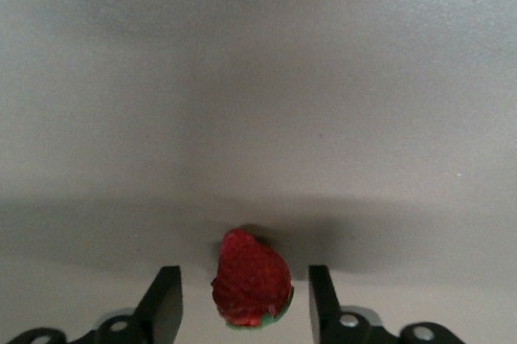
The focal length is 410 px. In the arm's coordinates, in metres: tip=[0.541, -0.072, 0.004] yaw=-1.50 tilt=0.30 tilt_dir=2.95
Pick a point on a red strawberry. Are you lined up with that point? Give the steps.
Red strawberry: pixel (251, 283)
Where the gripper would land: (244, 285)
Gap right in the picture ≈ 0.004 m
Gap up in the picture ≈ 0.013 m
Picture right, in the arm's axes = (cos(yaw), sin(yaw)) = (cos(-1.50), sin(-1.50)) = (0.071, -0.997)
Picture up, in the arm's axes = (-sin(yaw), cos(yaw)) = (0.997, 0.071)
Move = gap right × picture right + gap up × picture up = 0.004 × (0.071, -0.997) + 0.013 × (0.997, 0.071) = (0.013, -0.003) m
Goal = tip + move = (0.541, -0.072) + (0.013, -0.003) = (0.554, -0.075) m
Length of the move = √(0.013² + (-0.003)²) = 0.013 m
Lined up (within 0.02 m)? 0.013 < 0.02, so yes
